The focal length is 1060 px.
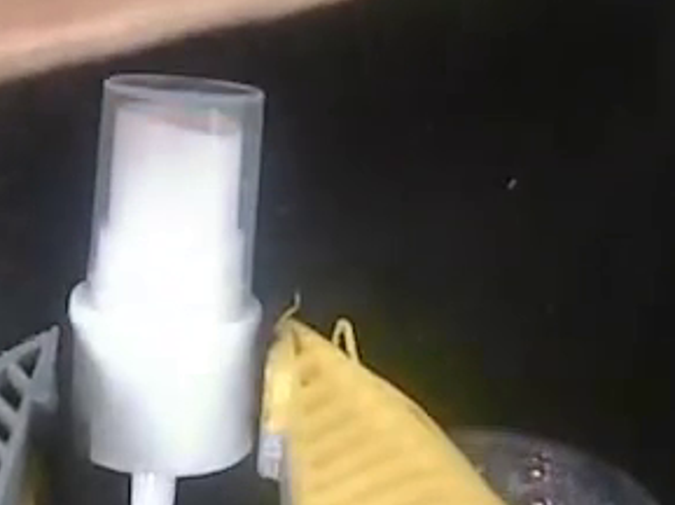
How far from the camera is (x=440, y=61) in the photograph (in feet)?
0.425

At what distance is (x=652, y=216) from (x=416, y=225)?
0.097 ft

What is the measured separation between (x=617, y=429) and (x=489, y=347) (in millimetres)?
21

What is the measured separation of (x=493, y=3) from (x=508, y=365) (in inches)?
1.78

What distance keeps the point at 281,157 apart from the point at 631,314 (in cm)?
4.9

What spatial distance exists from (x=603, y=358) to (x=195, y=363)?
56 mm

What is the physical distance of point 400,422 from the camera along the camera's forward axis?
0.113 metres

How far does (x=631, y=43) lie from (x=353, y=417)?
0.058 metres

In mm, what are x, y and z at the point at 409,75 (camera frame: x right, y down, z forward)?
(9, -21, 129)

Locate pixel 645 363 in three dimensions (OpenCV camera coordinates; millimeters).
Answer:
(39, 14, 143)

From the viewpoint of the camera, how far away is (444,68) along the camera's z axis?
13.0 cm

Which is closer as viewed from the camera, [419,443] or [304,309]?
[419,443]

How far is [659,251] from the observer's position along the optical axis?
5.50 inches

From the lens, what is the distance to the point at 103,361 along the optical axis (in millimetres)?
114

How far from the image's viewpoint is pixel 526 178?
13.5 centimetres

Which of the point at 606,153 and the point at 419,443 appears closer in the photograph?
the point at 419,443

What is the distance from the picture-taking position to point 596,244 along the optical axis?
0.453ft

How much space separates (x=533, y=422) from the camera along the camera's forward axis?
14.2cm

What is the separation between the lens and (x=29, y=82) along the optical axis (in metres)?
0.120

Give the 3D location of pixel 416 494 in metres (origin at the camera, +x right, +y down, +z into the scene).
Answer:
(0.007, 0.023, 0.104)
